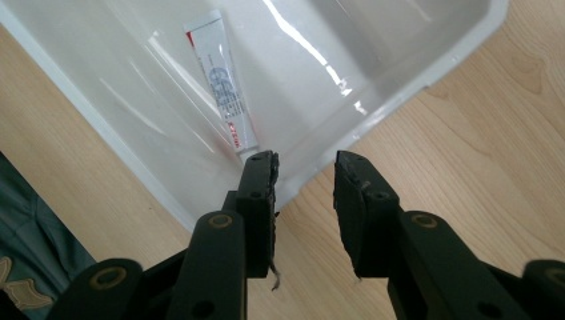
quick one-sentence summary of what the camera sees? A dark gripper is over a white plastic bin holding a white tube with red and blue print, on a light wood-look surface, with some dark green fabric at the left.
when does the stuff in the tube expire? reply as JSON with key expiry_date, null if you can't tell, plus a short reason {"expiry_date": null, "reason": "can't tell the expiry date from this photo"}
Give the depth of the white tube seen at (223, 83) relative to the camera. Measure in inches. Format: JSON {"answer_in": 9.8}
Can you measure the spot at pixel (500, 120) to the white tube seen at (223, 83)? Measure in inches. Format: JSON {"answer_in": 9.4}
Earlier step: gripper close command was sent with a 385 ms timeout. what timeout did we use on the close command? 385 ms
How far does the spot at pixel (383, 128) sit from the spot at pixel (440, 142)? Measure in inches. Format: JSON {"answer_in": 2.0}
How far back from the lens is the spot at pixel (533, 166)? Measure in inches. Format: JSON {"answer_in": 9.8}
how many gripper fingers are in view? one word Two
